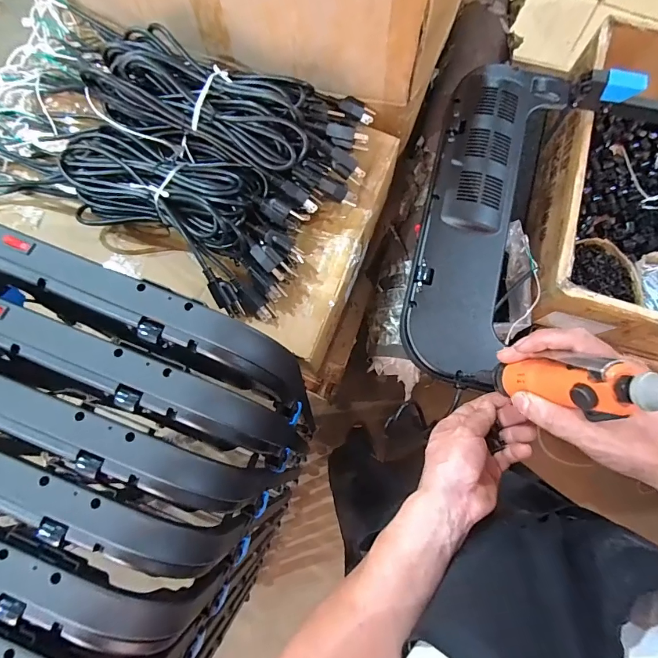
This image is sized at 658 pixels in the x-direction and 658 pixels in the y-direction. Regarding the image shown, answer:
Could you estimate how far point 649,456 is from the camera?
0.990 feet

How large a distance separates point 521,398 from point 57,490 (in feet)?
1.353

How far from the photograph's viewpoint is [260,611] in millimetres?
1238

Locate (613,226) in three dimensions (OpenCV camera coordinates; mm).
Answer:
(552, -199, 757)

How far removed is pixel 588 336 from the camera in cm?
31.8

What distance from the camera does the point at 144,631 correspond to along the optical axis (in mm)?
358

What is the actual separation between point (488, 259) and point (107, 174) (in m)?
0.518

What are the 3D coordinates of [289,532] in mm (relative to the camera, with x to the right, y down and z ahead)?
(-128, 657, 1301)

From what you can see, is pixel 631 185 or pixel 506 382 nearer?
pixel 506 382

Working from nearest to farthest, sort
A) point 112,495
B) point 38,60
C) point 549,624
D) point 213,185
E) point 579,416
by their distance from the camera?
point 549,624, point 579,416, point 112,495, point 213,185, point 38,60

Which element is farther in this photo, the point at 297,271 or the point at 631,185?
the point at 631,185

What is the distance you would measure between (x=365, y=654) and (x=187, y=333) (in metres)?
0.315

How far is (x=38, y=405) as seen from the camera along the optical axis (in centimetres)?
36.1

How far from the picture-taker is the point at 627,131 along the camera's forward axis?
2.578 feet

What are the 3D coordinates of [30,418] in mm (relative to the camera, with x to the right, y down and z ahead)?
(-265, 79, 360)

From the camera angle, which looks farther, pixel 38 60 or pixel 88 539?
pixel 38 60

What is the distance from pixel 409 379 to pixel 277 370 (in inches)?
10.14

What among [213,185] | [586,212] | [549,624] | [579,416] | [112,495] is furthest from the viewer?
[586,212]

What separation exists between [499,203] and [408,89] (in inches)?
7.64

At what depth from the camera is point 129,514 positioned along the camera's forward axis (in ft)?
1.146

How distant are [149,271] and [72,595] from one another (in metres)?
0.351

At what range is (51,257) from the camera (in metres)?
0.384

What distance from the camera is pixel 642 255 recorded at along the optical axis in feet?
2.327
